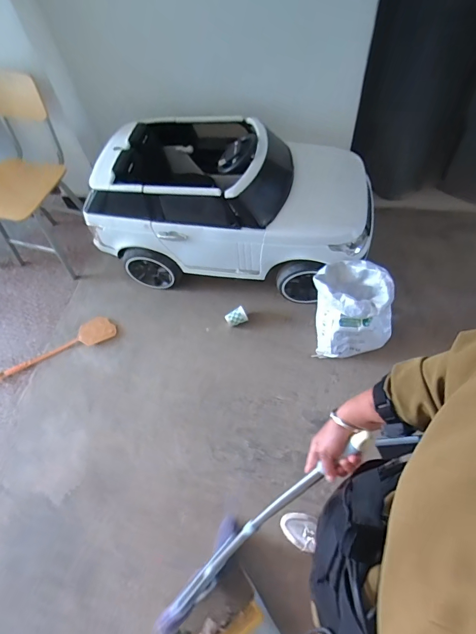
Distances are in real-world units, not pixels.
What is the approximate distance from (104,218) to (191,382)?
2.433 ft

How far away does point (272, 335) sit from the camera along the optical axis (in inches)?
63.24

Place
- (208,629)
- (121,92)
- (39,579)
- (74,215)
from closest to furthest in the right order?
(208,629)
(39,579)
(121,92)
(74,215)

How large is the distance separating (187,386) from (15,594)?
85.6 cm

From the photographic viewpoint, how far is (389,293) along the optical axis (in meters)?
1.270

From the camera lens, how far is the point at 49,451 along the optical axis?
1.409 meters

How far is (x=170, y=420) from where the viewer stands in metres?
1.430

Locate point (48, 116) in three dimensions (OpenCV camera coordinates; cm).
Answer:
(-76.0, -80.7, 146.0)

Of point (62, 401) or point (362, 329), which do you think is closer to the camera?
point (362, 329)

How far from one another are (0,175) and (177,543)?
172.5cm

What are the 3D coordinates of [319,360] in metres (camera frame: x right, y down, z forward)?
(0.337, 0.180, 1.491)

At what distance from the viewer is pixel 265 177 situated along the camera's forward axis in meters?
1.393

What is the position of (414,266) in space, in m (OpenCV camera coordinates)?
(0.809, -0.234, 1.666)

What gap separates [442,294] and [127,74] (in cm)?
158.2

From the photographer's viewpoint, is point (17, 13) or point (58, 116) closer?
point (17, 13)

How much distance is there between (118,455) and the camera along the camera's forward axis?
1.381m

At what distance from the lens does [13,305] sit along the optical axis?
177.7 centimetres

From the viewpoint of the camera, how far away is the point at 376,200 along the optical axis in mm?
1884

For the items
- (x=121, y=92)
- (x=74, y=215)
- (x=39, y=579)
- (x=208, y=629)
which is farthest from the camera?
(x=74, y=215)

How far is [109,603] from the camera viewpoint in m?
1.162

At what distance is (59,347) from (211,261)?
783mm

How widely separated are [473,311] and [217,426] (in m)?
1.204

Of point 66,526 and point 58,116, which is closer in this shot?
point 66,526
